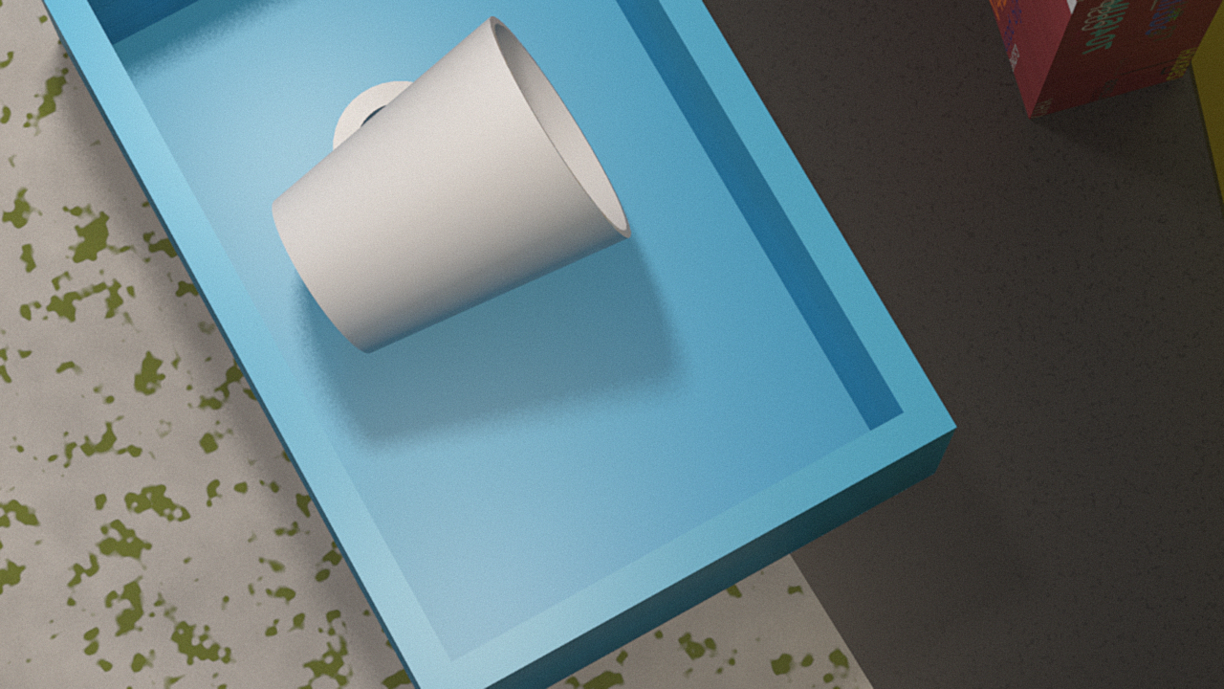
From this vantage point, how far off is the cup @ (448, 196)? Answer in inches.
Approximately 44.3in.
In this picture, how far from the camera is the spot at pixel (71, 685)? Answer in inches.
46.6in from the camera.
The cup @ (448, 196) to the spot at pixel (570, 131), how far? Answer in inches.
Best guess: 3.5in.
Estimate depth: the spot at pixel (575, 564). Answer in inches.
The camera is 46.9in from the spot at pixel (575, 564).
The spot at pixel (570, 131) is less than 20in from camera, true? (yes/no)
No
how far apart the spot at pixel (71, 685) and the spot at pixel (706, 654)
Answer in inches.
approx 8.8in
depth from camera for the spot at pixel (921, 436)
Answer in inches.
Maybe 44.5in.
